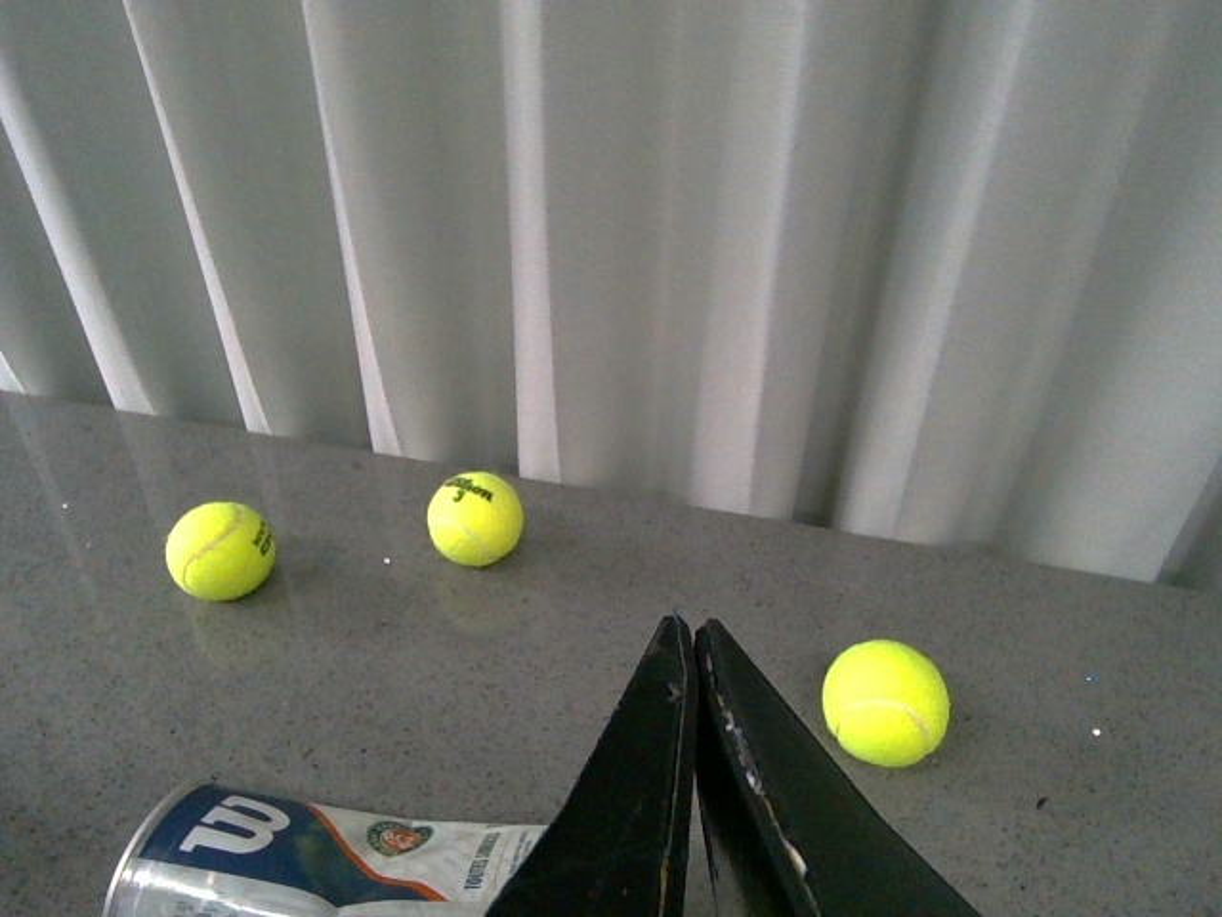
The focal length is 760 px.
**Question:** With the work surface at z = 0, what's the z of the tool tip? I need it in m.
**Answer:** 0.298 m

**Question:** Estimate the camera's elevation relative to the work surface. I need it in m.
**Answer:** 0.369 m

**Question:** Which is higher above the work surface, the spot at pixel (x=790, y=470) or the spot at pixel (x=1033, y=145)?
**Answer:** The spot at pixel (x=1033, y=145)

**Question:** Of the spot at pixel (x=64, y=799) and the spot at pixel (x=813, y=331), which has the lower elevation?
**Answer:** The spot at pixel (x=64, y=799)

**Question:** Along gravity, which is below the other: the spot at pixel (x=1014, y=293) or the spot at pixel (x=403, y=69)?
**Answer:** The spot at pixel (x=1014, y=293)

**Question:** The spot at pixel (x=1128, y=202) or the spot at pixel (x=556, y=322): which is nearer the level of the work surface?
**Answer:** The spot at pixel (x=556, y=322)

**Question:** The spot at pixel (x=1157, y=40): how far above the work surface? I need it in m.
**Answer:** 0.359 m

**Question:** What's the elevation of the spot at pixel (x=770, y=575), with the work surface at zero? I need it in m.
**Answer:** 0.000 m

